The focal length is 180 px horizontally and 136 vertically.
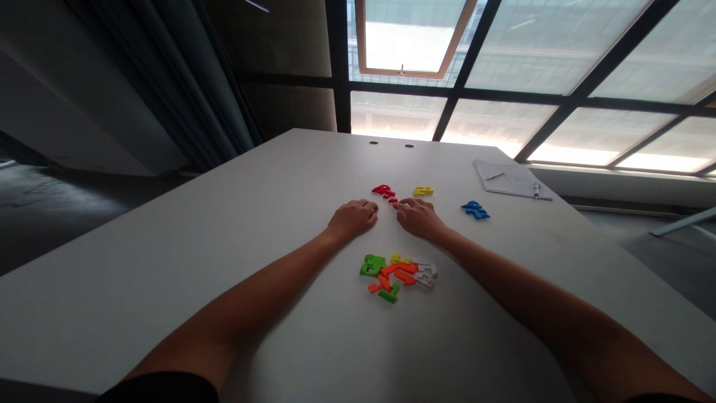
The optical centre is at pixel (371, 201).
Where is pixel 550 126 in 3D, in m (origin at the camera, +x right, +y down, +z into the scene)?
(1.438, -0.802, 1.405)

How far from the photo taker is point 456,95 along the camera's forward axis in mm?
1194

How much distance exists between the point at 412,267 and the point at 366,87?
154.6 centimetres

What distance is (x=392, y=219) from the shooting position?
1.521 feet

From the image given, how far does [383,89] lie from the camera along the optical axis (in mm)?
1266

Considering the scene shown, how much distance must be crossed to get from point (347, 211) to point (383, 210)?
12.0 cm

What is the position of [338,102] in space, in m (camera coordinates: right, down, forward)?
(-0.263, -1.018, 1.359)

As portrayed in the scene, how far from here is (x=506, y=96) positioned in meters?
1.239

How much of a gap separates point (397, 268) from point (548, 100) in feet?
6.355

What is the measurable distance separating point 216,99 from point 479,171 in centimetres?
178.9

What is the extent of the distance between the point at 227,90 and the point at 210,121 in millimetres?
326

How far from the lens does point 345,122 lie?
145.9cm

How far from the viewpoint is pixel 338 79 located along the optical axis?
1214 mm

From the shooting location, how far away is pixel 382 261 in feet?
1.154

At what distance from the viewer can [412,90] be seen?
1.271 metres

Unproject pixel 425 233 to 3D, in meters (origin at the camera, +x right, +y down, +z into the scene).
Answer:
(0.118, 0.097, 0.391)

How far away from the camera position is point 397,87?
125.3 cm

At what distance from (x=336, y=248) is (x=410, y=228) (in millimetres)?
181
